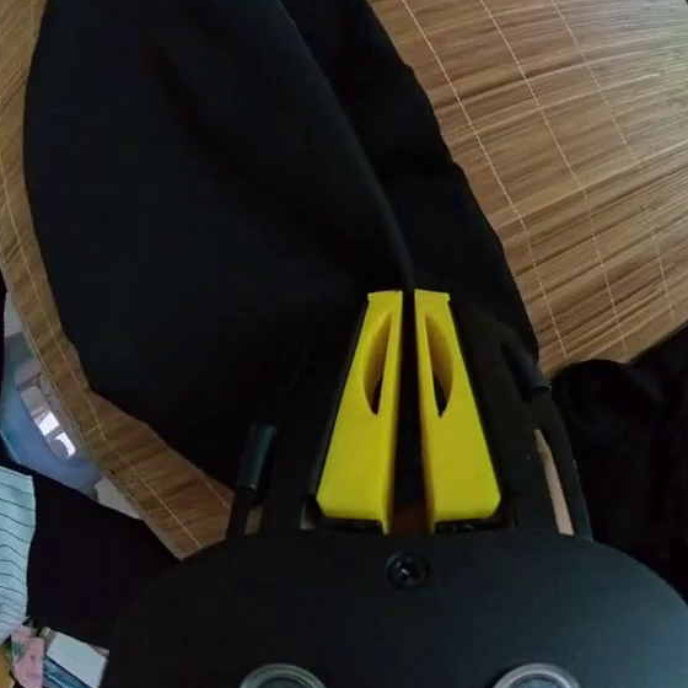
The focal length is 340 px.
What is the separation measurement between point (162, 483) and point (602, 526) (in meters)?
0.395

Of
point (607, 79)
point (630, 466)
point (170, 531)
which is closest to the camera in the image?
point (607, 79)

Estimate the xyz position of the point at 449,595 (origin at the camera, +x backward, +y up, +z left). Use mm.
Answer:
(-43, -39, -14)

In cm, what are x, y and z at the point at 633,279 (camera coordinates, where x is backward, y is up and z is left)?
(-20.1, 4.8, -22.4)

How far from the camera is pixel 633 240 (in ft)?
0.629

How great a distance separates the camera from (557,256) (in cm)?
20.4

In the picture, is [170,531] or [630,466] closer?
[630,466]

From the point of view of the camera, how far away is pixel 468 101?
179 mm

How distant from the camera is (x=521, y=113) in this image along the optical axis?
0.580 ft

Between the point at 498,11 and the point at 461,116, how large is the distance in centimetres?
9.6

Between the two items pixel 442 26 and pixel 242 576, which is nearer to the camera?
pixel 242 576

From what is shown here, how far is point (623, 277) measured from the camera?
20.2 centimetres

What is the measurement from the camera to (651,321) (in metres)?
0.209

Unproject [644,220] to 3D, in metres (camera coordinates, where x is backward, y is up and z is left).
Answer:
(-0.186, 0.094, -0.230)

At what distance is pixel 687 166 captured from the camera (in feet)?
0.534

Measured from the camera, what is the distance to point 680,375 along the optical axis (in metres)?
0.201

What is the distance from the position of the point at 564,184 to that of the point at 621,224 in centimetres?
5.9

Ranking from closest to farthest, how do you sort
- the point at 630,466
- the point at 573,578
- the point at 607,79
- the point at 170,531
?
the point at 573,578 → the point at 607,79 → the point at 630,466 → the point at 170,531

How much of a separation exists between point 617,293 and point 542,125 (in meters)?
0.141

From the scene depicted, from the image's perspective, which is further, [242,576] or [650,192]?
[650,192]

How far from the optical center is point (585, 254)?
201mm

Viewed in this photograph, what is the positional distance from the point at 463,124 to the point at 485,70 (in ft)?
0.151

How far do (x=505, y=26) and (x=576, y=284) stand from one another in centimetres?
20.1
